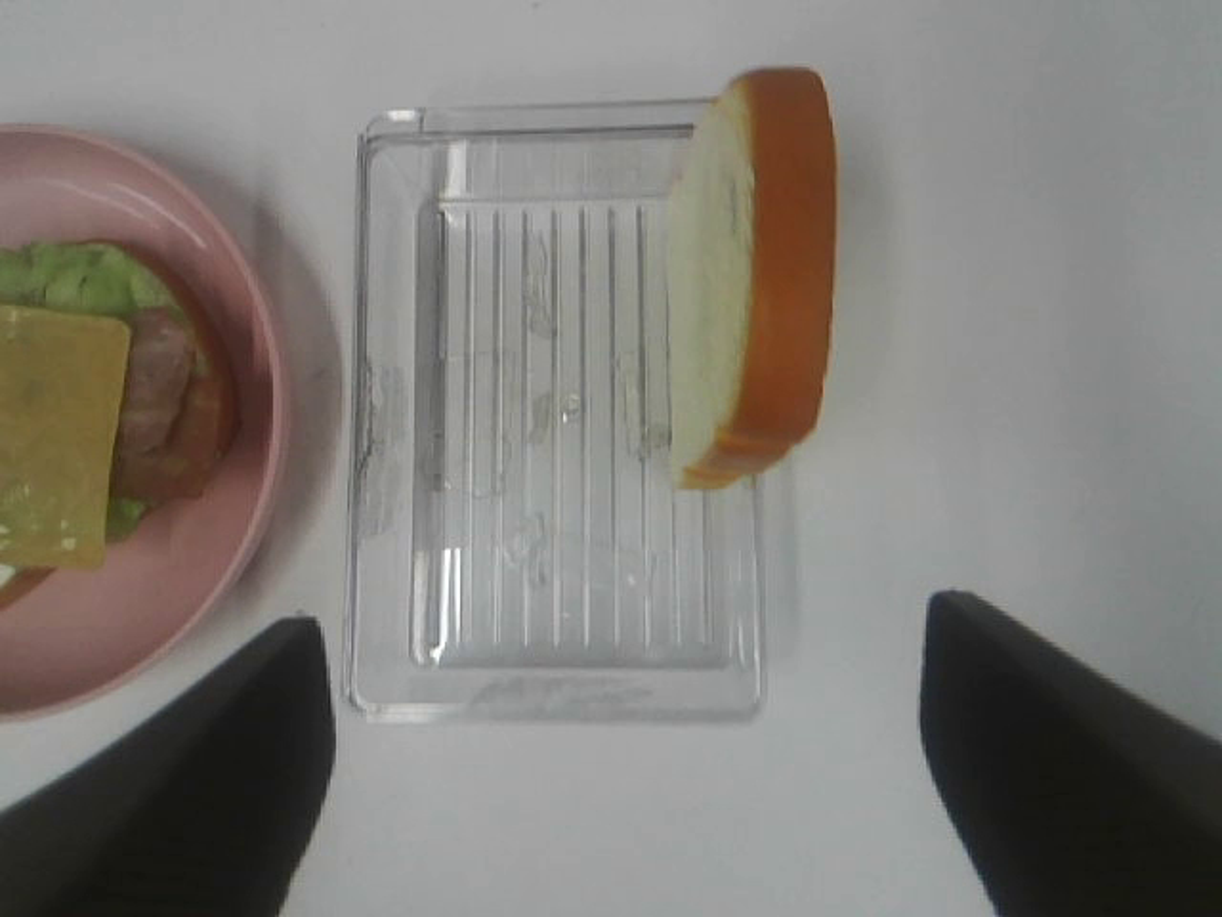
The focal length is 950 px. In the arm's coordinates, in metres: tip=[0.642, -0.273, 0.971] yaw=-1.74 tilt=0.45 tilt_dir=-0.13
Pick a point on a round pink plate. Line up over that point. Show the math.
Round pink plate: pixel (86, 629)
Going straight down, the gripper lands at: (609, 568)
Error right in the image ~ -0.188 m
Error up in the image ~ -0.021 m
Image right, in the arm's axes = (cos(yaw), sin(yaw)) = (cos(-1.74), sin(-1.74)) = (-0.168, -0.986)
Image up, in the arm's axes = (-sin(yaw), cos(yaw)) = (0.986, -0.168)
Move = error right * image right + error up * image up = -0.188 * (-0.168, -0.986) + (-0.021) * (0.986, -0.168) = (0.011, 0.189) m
Goal = tip + move = (0.642, -0.273) + (0.011, 0.189) = (0.653, -0.084) m
Distance to move = sqrt(0.011**2 + 0.189**2) = 0.189 m
Already lined up (within 0.02 m)? 0.189 >= 0.02, so no
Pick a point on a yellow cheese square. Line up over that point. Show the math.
Yellow cheese square: pixel (62, 362)
Going straight down, the gripper lands at: (609, 568)
Error right in the image ~ -0.184 m
Error up in the image ~ 0.071 m
Image right, in the arm's axes = (cos(yaw), sin(yaw)) = (cos(-1.74), sin(-1.74)) = (-0.168, -0.986)
Image up, in the arm's axes = (-sin(yaw), cos(yaw)) = (0.986, -0.168)
Move = error right * image right + error up * image up = -0.184 * (-0.168, -0.986) + 0.071 * (0.986, -0.168) = (0.101, 0.169) m
Goal = tip + move = (0.642, -0.273) + (0.101, 0.169) = (0.743, -0.104) m
Distance to move = sqrt(0.101**2 + 0.169**2) = 0.197 m
Already lined up (within 0.02 m)? 0.197 >= 0.02, so no
